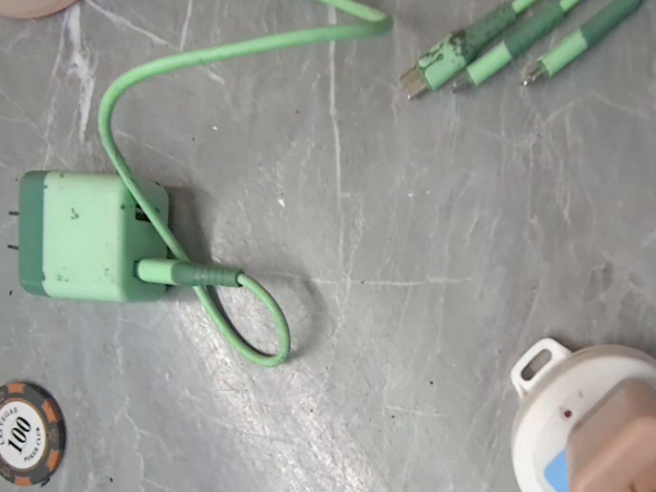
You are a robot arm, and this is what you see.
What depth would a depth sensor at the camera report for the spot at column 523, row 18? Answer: 7.9 in
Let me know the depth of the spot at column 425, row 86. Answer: 8.2 in
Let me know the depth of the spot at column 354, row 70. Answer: 8.8 in
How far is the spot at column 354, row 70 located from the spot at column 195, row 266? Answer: 3.2 in
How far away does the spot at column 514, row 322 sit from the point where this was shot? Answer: 7.7 in
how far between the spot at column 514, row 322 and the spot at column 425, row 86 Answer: 3.0 in
